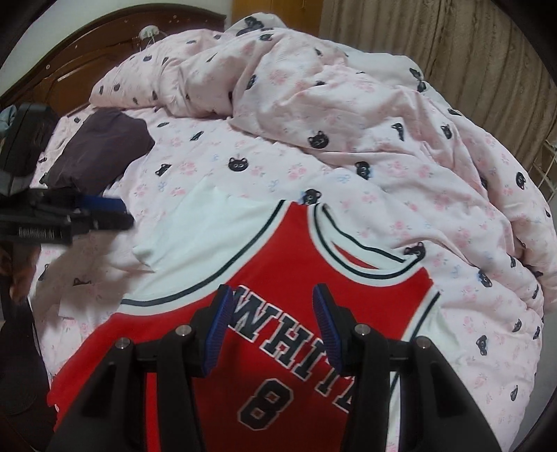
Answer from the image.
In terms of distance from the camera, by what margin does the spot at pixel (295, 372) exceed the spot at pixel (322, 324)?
5.5 centimetres.
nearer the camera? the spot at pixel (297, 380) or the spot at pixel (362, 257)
The spot at pixel (297, 380).
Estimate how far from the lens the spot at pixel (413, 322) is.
17.9 centimetres.
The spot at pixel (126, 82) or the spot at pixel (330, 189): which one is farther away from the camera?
The spot at pixel (126, 82).
